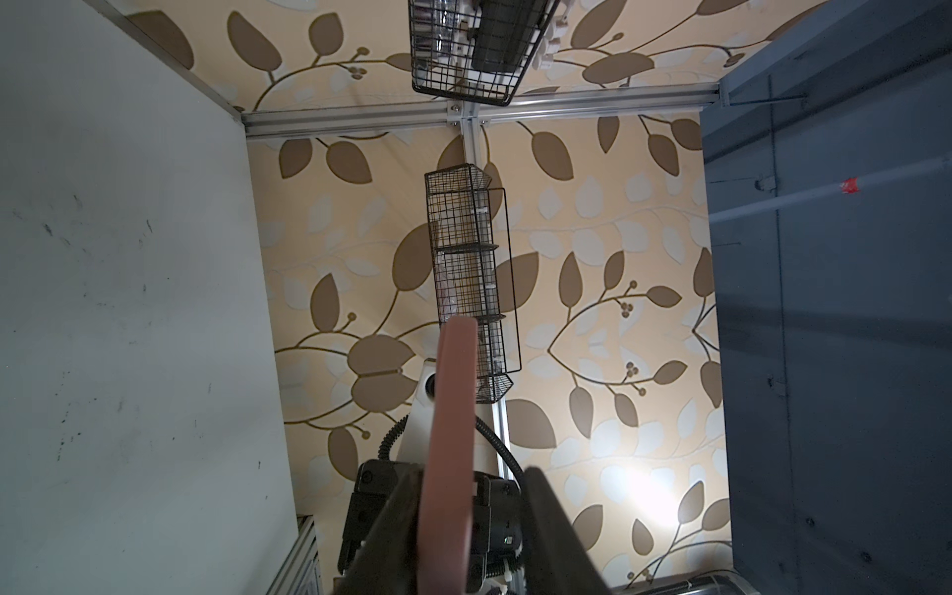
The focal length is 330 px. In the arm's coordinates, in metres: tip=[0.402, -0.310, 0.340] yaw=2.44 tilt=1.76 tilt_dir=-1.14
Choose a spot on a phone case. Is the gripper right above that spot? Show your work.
Phone case: pixel (447, 438)
Spot straight below the gripper: left of the image
Gap right in the image ≈ -0.005 m, ignoring height (the point only appears right of the landing spot because of the viewpoint)
Gap up in the image ≈ -0.029 m
Image right, in the arm's axes = (cos(yaw), sin(yaw)) = (cos(2.44), sin(2.44)) = (-0.764, 0.645)
Image up, in the arm's axes = (-sin(yaw), cos(yaw)) = (-0.645, -0.764)
Move = gap right × image right + gap up × image up = -0.005 × (-0.764, 0.645) + (-0.029) × (-0.645, -0.764) = (0.023, 0.019) m
Goal = tip + move = (0.402, -0.310) + (0.023, 0.019) = (0.425, -0.291) m
Distance to move = √(0.023² + 0.019²) = 0.030 m
Lined up (within 0.02 m)? 0.030 ≥ 0.02, so no
